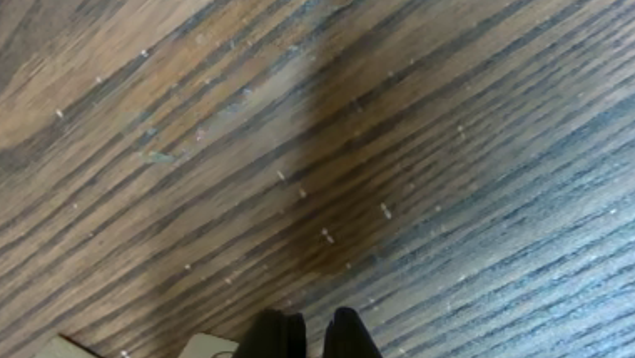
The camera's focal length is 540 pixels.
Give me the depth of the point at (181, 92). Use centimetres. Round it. 10
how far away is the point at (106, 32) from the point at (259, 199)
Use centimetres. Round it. 4
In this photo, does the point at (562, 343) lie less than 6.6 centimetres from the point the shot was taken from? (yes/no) No
